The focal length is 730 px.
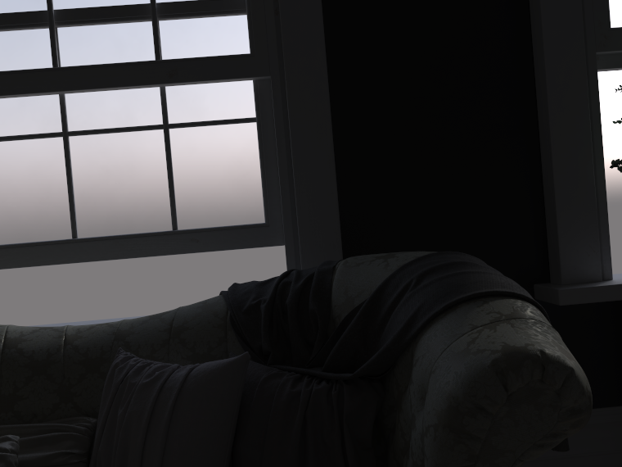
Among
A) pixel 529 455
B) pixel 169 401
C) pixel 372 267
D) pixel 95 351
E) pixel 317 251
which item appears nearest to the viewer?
pixel 529 455

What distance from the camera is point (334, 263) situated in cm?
255

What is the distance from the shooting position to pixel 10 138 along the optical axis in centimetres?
313

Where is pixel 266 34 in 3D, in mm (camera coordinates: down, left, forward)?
(-842, 188, 3089)

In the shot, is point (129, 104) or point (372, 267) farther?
point (129, 104)

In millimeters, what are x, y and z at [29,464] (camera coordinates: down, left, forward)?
(712, 871, 2246)

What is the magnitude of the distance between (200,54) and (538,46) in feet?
4.80

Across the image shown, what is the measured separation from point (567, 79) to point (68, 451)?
2436 millimetres

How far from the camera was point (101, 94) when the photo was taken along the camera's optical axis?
315 centimetres

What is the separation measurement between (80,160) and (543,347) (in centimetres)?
225

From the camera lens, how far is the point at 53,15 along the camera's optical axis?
10.1ft

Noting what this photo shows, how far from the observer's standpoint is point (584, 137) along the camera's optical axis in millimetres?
3103

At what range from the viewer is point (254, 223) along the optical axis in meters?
3.17

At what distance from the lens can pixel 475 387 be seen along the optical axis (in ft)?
5.08

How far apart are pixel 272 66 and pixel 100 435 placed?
1.65 metres

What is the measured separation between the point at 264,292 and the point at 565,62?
1654 mm

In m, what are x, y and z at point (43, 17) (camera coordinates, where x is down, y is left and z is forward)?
(-0.90, 1.12, 3.08)

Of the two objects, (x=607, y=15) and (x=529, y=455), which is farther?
(x=607, y=15)

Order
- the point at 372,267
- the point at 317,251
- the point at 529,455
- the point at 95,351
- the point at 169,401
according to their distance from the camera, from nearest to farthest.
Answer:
the point at 529,455 < the point at 169,401 < the point at 372,267 < the point at 95,351 < the point at 317,251

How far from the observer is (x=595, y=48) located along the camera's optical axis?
3.13 m

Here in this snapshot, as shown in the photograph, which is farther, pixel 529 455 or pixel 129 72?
pixel 129 72

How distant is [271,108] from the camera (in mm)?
3141

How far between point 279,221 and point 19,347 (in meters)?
1.16
